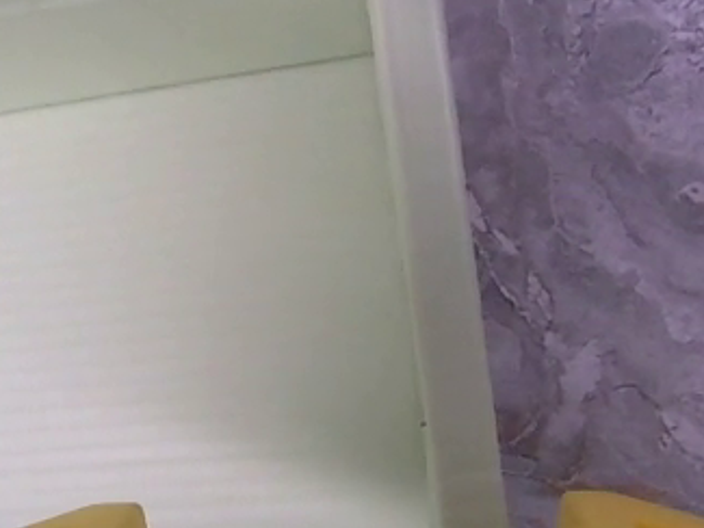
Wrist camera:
* **estimated 3D distance, the pale green paper box at pixel (35, 325) to point (670, 35):** 12.0 cm.
* **the pale green paper box at pixel (35, 325) depth (from camera):** 15.3 cm.
* **measured depth of point (222, 100):** 14.8 cm.
* **point (239, 72) camera depth:** 14.4 cm.
* **point (187, 133) z-depth:** 14.9 cm.
* **point (670, 35) depth:** 13.5 cm.
* **measured depth of point (347, 252):** 14.4 cm.
